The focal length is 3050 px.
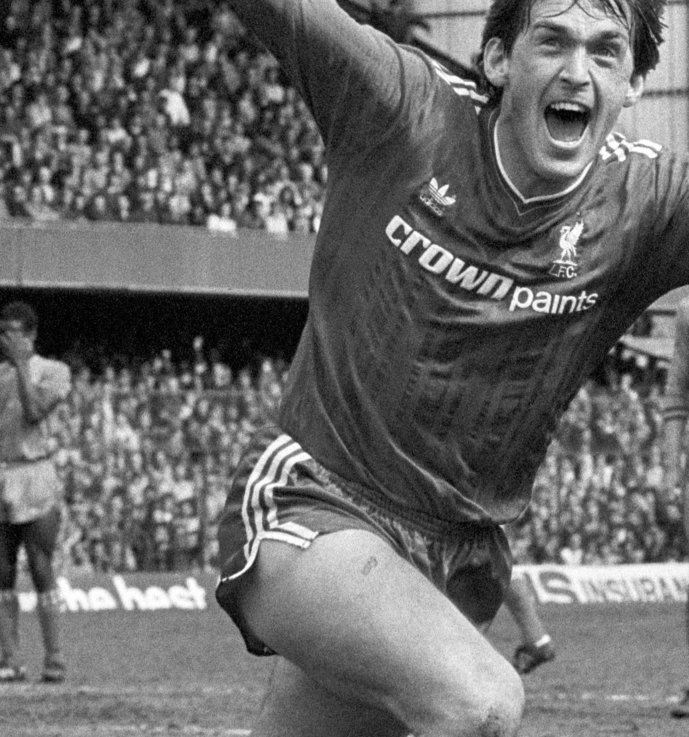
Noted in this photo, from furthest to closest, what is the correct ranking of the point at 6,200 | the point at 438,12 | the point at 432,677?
the point at 438,12, the point at 6,200, the point at 432,677

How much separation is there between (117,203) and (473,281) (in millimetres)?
34118

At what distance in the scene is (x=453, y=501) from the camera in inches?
225

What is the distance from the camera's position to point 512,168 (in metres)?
5.74

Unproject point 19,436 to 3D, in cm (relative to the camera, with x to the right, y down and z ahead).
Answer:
(-187, 39, 1765)

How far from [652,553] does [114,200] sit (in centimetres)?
978

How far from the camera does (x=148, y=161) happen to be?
40619 mm

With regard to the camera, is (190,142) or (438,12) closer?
(190,142)

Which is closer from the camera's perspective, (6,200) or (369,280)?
(369,280)

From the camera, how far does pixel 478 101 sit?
5875 mm

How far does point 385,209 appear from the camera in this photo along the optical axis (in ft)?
18.9

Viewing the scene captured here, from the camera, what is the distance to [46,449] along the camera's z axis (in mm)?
17725

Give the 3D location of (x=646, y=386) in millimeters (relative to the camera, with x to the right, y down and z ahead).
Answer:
(4044, 247, 40879)

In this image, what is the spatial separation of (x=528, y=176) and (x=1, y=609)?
12.6 metres

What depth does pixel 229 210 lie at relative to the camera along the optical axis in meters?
41.0

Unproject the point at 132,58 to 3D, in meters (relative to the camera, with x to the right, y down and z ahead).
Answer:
(-2.93, -4.28, 42.17)

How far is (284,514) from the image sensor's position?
5689 millimetres

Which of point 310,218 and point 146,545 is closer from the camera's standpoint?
point 146,545

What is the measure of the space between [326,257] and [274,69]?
39.3 meters

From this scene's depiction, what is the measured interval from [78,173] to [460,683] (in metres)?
34.4

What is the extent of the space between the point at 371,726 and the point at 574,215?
1033 mm

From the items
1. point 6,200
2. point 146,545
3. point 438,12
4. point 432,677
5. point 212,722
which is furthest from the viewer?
point 438,12

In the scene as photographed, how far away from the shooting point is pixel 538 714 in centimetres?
1506
